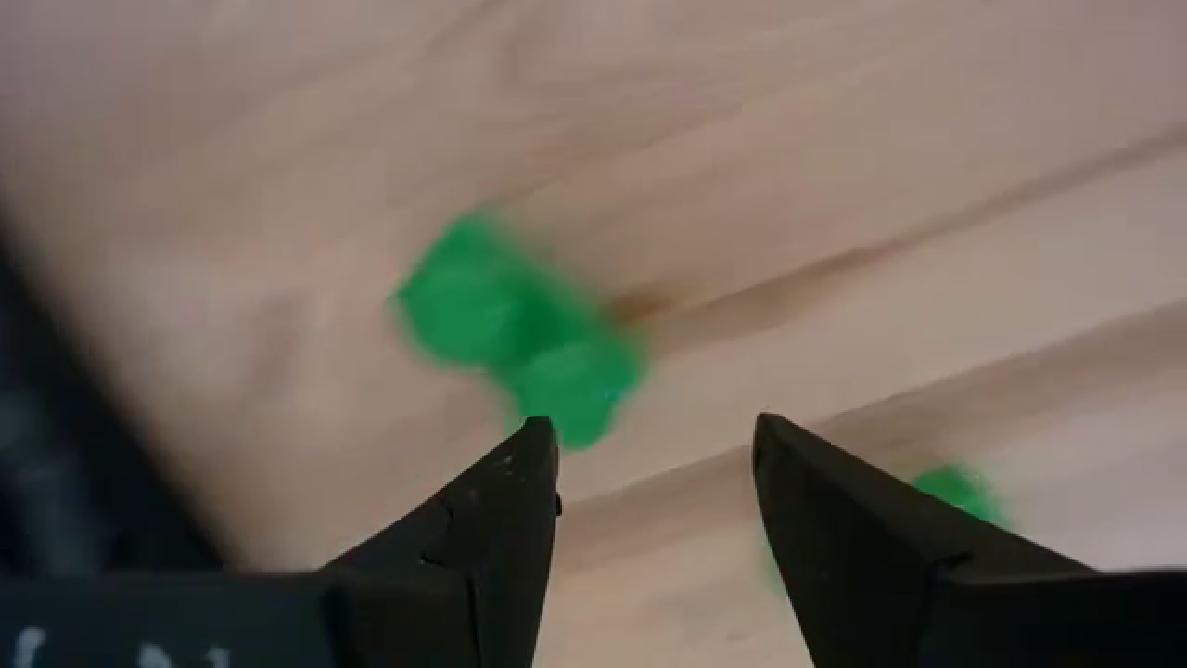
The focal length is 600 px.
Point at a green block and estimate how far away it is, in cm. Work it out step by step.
Pixel: (516, 344)
Opposite edges: (427, 254), (613, 416)
Size in pixels = √((613 − 427)² + (416 − 254)²) = 247 px
Real size ≈ 7.4 cm
Depth = focal length × real size ÷ size in pixels = 600 × 7.4 ÷ 247 = 18.0 cm
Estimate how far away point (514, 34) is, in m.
0.151
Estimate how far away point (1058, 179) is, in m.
0.166
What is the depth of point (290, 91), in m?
0.155
